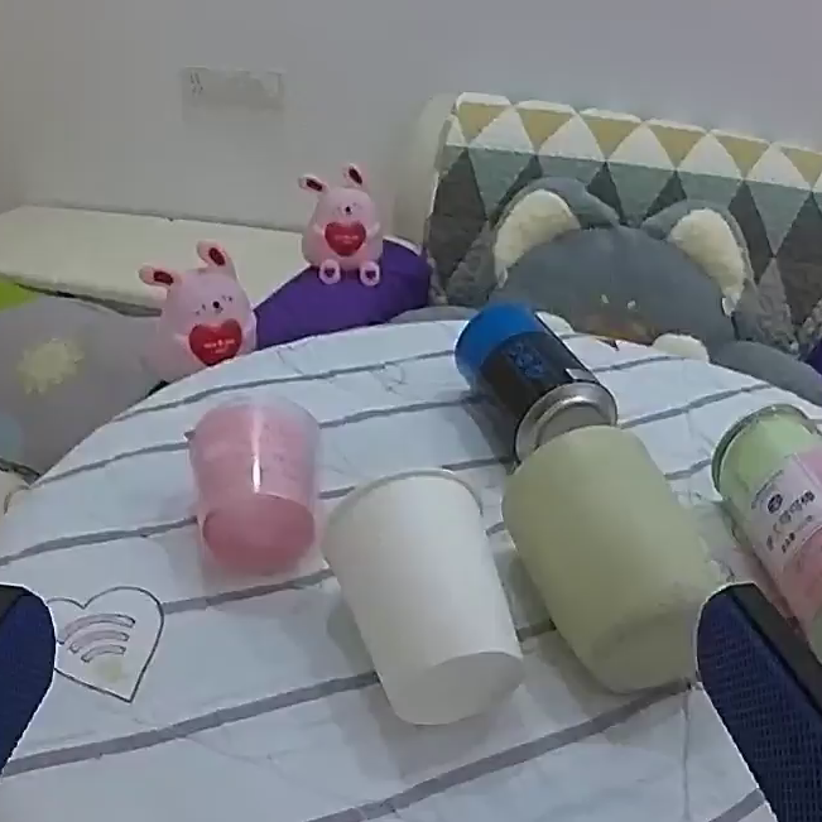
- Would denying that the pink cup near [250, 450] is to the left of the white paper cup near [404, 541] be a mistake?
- yes
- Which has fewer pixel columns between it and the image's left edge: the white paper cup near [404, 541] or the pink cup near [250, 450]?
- the pink cup
